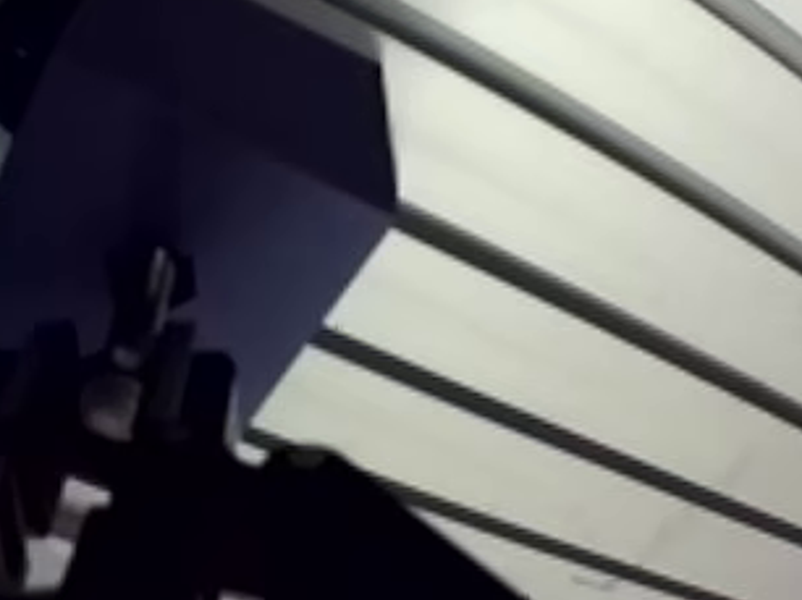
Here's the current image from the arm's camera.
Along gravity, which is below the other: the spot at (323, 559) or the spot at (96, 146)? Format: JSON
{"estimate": "spot at (96, 146)"}
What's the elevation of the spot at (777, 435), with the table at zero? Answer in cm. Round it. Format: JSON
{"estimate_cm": 0}
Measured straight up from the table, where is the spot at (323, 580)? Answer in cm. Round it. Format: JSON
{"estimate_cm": 16}
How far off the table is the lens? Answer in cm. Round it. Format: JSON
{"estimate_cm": 24}
